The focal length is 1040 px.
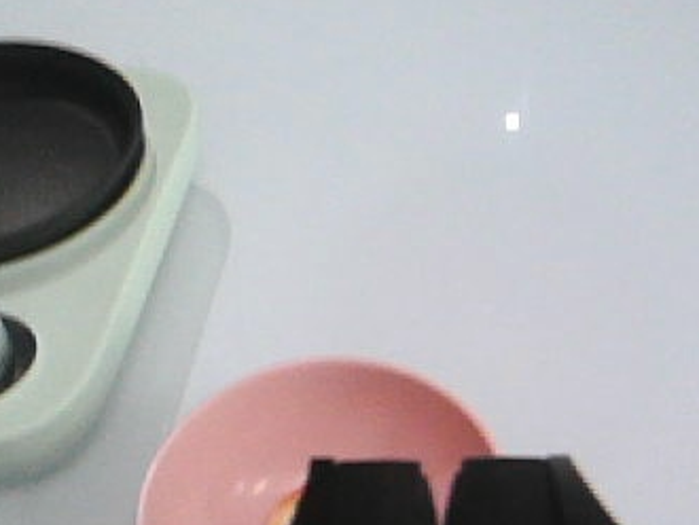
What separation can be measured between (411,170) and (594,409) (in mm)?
192

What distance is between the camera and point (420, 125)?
64.0cm

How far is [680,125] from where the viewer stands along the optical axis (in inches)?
25.04

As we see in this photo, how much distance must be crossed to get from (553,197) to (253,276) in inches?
6.99

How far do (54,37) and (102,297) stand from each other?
1.030 ft

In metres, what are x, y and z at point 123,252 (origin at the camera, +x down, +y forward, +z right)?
(-0.004, 0.481, -0.102)

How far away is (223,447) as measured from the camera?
423 mm

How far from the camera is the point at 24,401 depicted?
1.387ft

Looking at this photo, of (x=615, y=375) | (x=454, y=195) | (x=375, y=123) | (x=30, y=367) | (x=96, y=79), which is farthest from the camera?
(x=375, y=123)

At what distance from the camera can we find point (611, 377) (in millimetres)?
498

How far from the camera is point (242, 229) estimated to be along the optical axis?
57.7cm

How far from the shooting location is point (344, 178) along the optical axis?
0.61 m

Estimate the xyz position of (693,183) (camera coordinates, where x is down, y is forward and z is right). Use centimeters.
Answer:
(-4.6, 59.7, 20.1)

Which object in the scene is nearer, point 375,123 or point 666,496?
point 666,496

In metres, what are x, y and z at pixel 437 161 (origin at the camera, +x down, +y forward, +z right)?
(-0.060, 0.615, 0.052)

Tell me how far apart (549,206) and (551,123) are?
7.7 cm

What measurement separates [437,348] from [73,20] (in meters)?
0.38

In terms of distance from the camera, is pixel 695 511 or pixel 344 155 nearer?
pixel 695 511

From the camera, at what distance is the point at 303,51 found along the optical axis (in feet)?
2.29

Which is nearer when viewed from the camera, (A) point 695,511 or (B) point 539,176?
(A) point 695,511

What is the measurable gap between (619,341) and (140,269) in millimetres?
234

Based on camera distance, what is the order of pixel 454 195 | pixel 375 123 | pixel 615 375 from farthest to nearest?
1. pixel 375 123
2. pixel 454 195
3. pixel 615 375

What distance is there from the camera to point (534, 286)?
541mm
